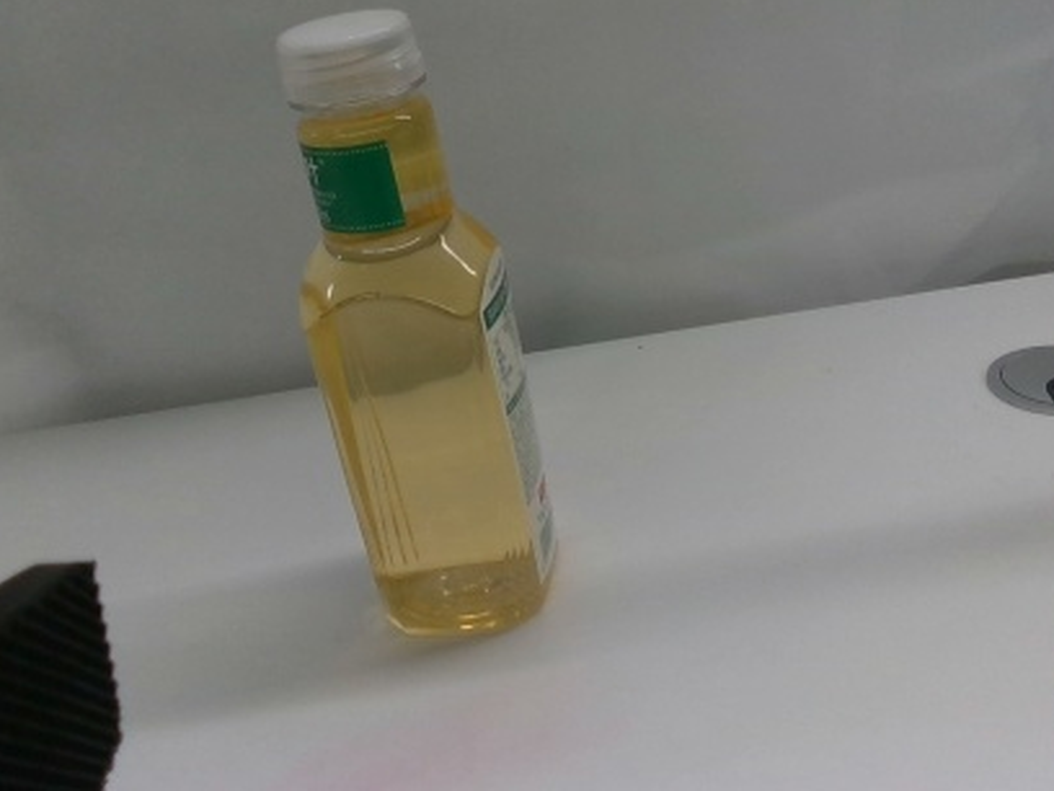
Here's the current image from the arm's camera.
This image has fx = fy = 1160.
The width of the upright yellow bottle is 6 centimetres.
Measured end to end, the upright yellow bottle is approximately 20 centimetres.
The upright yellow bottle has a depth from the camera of 34 centimetres.
